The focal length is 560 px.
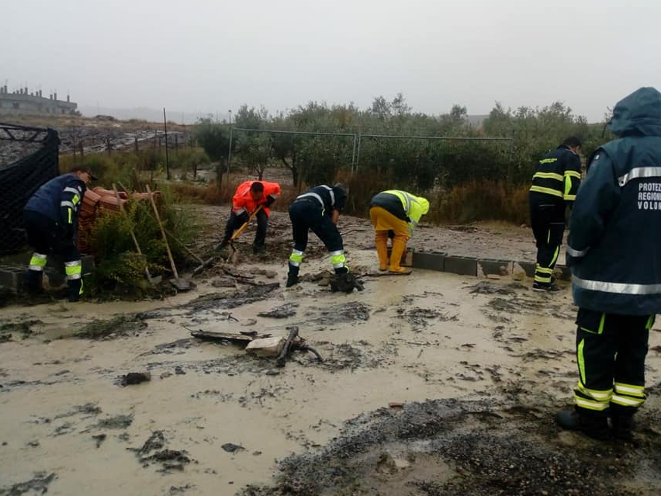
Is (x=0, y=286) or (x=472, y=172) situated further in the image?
(x=472, y=172)

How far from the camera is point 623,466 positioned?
118 inches

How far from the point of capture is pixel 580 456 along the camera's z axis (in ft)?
10.2

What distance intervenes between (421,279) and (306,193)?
1944 mm

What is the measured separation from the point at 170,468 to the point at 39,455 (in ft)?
2.66

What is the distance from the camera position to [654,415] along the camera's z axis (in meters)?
3.64

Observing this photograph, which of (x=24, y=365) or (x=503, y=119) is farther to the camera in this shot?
(x=503, y=119)

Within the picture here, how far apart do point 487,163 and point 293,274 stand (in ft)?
22.7

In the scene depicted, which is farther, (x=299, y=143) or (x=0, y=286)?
(x=299, y=143)

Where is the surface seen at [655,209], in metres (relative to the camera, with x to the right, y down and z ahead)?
(1.83, -0.22, 3.10)

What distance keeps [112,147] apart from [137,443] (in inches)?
1071

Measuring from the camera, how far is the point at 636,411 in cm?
333

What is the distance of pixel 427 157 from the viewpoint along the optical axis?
1311cm

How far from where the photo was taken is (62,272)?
7.30 metres

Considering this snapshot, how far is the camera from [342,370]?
4450 mm

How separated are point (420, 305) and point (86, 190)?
15.5ft

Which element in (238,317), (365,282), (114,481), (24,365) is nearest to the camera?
(114,481)

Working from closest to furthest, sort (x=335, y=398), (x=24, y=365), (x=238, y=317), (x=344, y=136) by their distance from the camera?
(x=335, y=398) → (x=24, y=365) → (x=238, y=317) → (x=344, y=136)

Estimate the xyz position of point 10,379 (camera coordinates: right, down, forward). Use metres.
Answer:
(-2.54, 1.04, 4.53)

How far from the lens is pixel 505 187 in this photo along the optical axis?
40.4ft

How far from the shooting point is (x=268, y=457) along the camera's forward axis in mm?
3202

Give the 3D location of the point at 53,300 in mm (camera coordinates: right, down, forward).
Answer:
(-3362, 641, 6915)

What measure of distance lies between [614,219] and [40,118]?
56.4m
